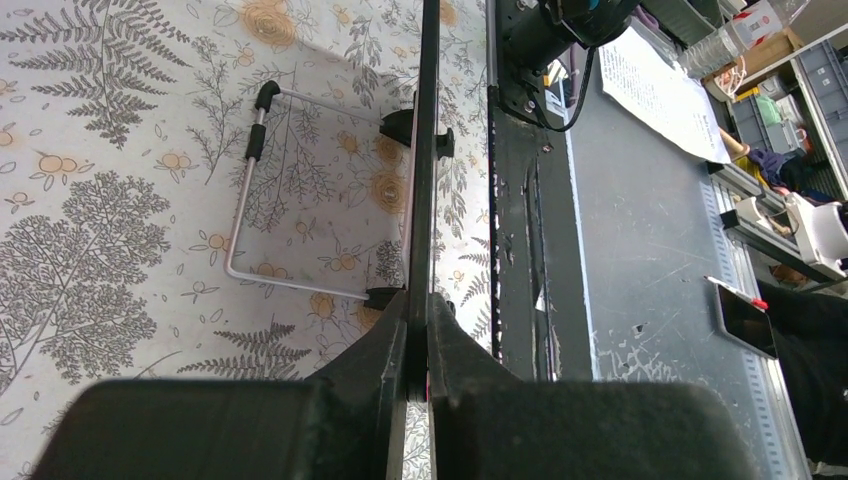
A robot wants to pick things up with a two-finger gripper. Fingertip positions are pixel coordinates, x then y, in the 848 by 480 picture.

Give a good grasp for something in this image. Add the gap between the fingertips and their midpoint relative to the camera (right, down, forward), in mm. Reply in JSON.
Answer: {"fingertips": [[226, 111], [291, 126]], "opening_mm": 46, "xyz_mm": [-122, -92, 316]}

